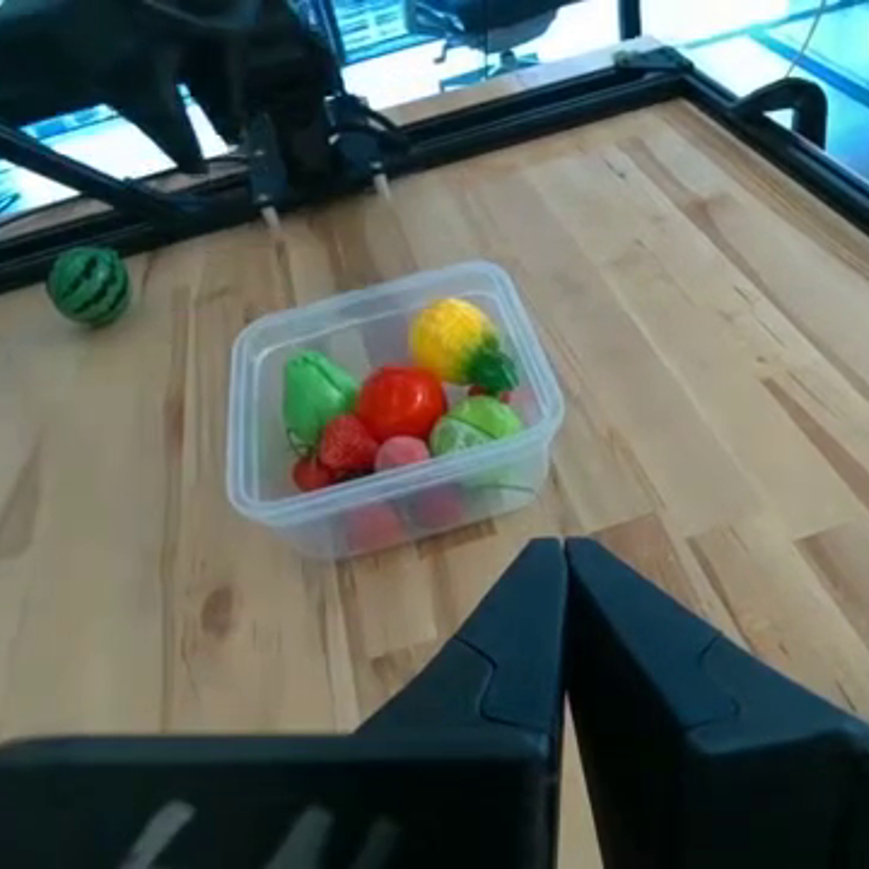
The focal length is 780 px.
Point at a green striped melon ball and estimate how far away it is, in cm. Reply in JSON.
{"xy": [85, 286], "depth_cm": 60.9}
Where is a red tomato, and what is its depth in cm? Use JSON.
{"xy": [401, 401], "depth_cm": 43.1}
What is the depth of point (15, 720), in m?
0.375
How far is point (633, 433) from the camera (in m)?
0.448
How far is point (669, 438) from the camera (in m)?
0.440
